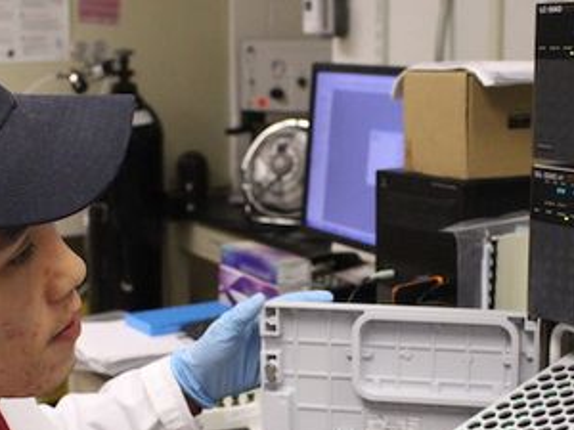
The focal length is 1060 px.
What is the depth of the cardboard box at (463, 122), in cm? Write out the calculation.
Edge pixels: (402, 120), (532, 120)
Real size ≈ 19.5 cm
Size in the image = 532 - 402 = 130 px
Distance = focal length * real size / size in the image = 1060 * 19.5 / 130 = 159.0 cm
